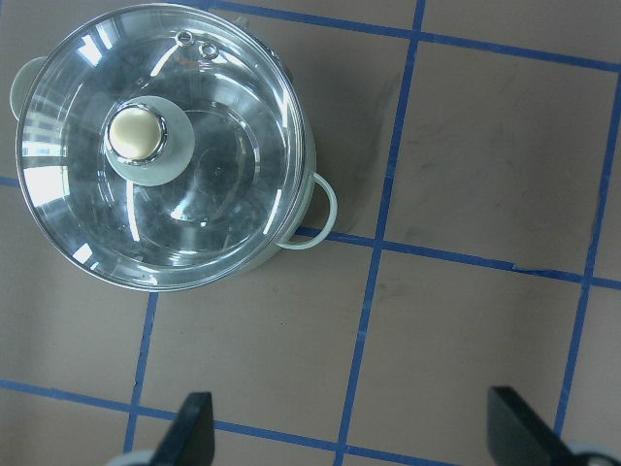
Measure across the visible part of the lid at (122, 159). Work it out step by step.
True size ≈ 24.5 cm
Edge pixels: (23, 195), (298, 98)
Size in the image = √((298 - 23)² + (195 - 98)²) = 292 px
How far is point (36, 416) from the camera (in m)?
0.524
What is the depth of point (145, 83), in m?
0.428
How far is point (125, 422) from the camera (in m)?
0.521
